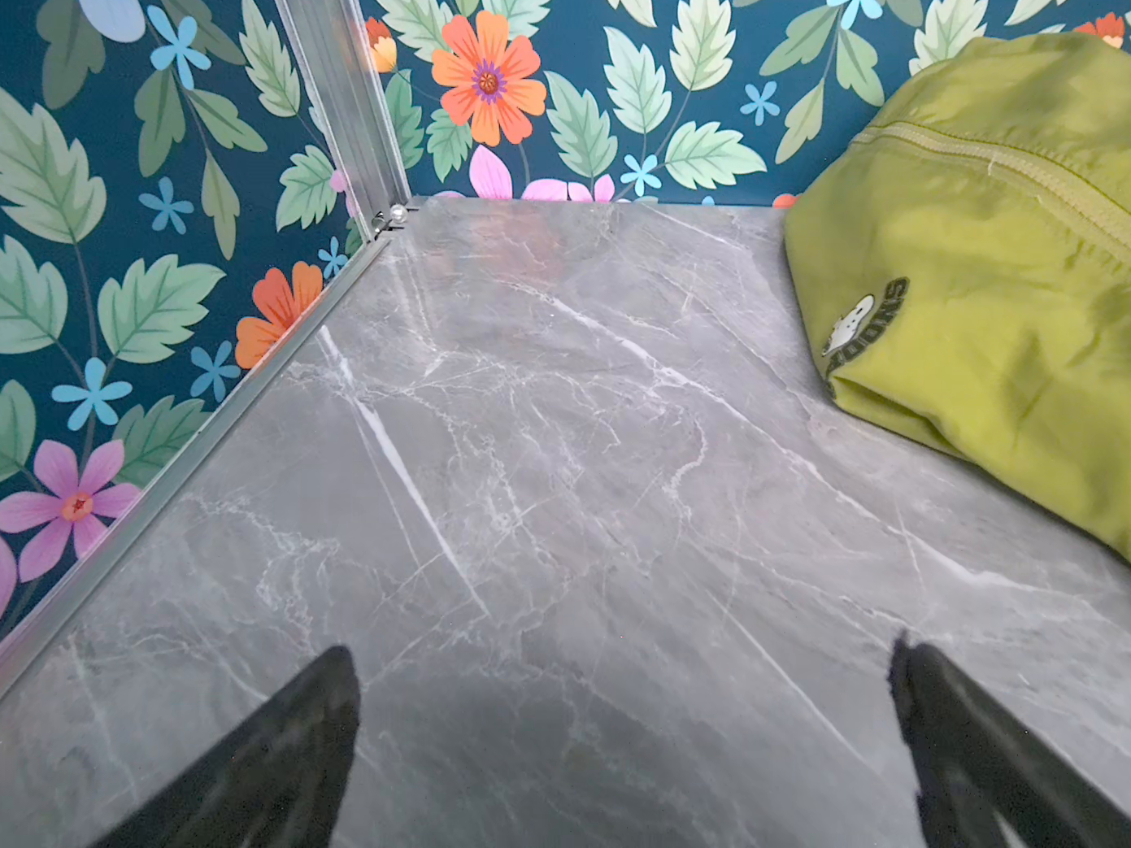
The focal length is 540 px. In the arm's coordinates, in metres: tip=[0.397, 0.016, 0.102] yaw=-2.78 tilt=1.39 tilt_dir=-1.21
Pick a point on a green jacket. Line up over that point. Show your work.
Green jacket: pixel (1123, 284)
Where the gripper would land: (638, 839)
Gap right in the picture ≈ 0.191 m
Gap up in the picture ≈ 0.137 m
Picture right, in the arm's axes = (cos(yaw), sin(yaw)) = (cos(-2.78), sin(-2.78)) = (-0.935, -0.354)
Picture up, in the arm's axes = (-sin(yaw), cos(yaw)) = (0.354, -0.935)
Move = gap right × picture right + gap up × picture up = 0.191 × (-0.935, -0.354) + 0.137 × (0.354, -0.935) = (-0.130, -0.196) m
Goal = tip + move = (0.397, 0.016) + (-0.130, -0.196) = (0.267, -0.180) m
Distance to move = √((-0.130)² + (-0.196)²) = 0.235 m
Already lined up (within 0.02 m)? 0.235 ≥ 0.02, so no
